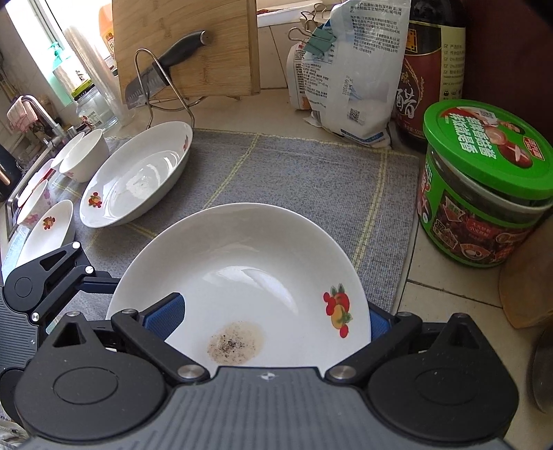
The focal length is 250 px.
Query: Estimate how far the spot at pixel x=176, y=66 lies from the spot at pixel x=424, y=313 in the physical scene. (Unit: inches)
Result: 15.2 in
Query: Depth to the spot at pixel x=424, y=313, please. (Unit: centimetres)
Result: 13.6 cm
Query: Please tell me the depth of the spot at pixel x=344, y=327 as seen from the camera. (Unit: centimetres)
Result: 11.2 cm
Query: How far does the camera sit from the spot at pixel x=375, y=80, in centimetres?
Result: 16.8 cm
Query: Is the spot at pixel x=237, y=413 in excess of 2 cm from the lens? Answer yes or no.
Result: yes
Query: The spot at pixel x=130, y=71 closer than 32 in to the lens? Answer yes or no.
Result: yes
